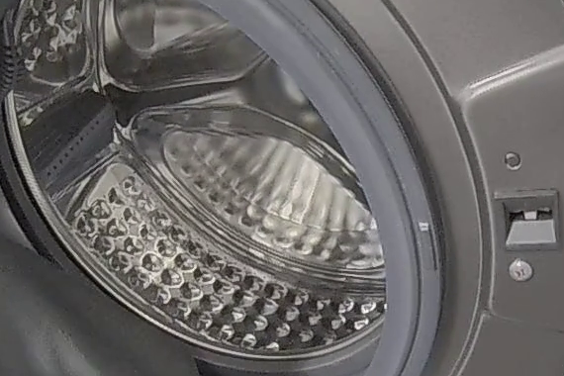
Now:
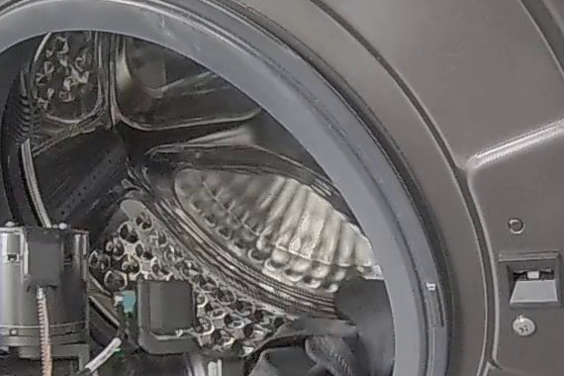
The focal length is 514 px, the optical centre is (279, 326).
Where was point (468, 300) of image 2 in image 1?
[463, 243]
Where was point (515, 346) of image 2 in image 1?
[510, 292]
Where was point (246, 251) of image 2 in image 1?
[236, 217]
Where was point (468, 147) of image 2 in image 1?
[463, 77]
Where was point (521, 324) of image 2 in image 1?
[518, 267]
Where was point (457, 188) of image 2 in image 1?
[451, 121]
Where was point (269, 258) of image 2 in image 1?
[260, 224]
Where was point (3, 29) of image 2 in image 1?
out of view
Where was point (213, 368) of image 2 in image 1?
moved
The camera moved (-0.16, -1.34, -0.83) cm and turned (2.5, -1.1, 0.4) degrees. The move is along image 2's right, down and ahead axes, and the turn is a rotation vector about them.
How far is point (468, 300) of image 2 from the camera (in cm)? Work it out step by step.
Match in image 1: (463, 243)
Lens distortion: too large to triangulate
Estimated depth ≈ 19.1 cm
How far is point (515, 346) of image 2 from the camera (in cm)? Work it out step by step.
Match in image 1: (510, 292)
Lens distortion: too large to triangulate
Estimated depth ≈ 19.4 cm
